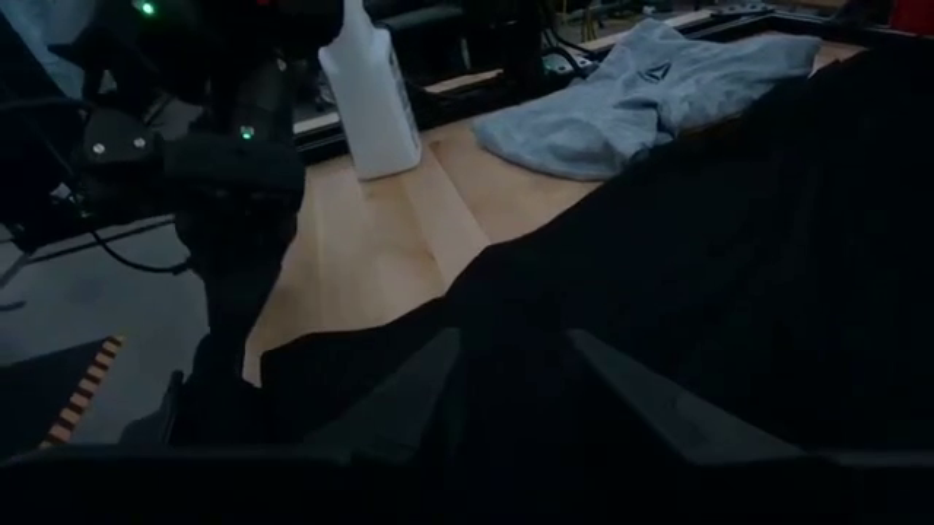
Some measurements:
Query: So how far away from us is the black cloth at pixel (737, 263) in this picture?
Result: The black cloth at pixel (737, 263) sits about 11.6 inches away.
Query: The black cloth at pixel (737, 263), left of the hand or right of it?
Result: Should be right.
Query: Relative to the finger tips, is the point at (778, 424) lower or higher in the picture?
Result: In the picture, the point at (778, 424) appears lower than the finger tips.
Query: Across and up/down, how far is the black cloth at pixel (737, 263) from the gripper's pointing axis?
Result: The in-plane displacement from the gripper axis to the black cloth at pixel (737, 263) amounts to 6.2 inches to the right and 1.9 inches down.
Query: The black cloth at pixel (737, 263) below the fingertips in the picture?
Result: No.
